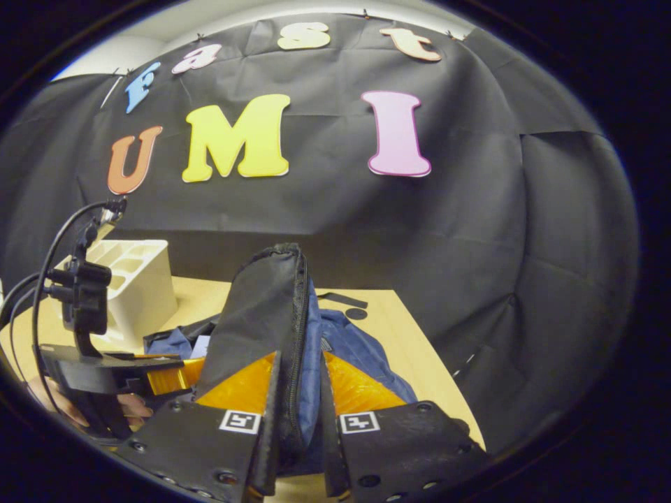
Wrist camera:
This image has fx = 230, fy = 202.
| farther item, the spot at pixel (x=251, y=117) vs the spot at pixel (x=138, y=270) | spot at pixel (x=251, y=117) |
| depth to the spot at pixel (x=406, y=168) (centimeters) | 54.4 |
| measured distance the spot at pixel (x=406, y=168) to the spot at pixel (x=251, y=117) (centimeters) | 47.0 |
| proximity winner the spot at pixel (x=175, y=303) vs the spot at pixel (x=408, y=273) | spot at pixel (x=175, y=303) |
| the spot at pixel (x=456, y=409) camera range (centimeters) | 24.6 |
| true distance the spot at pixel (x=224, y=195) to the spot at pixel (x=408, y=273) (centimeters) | 59.8 |
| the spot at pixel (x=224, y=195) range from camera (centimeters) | 60.1 |
